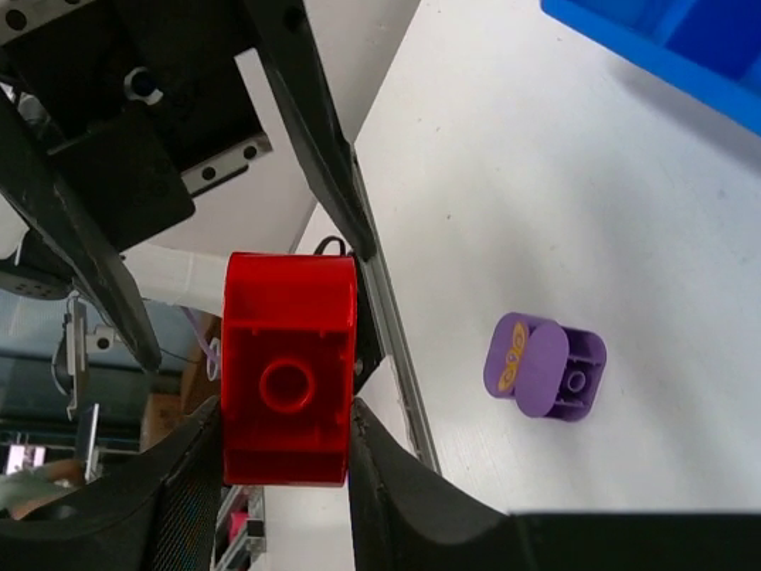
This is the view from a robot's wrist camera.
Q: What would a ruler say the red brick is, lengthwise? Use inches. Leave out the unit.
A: 2.2
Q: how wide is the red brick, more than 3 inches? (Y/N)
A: N
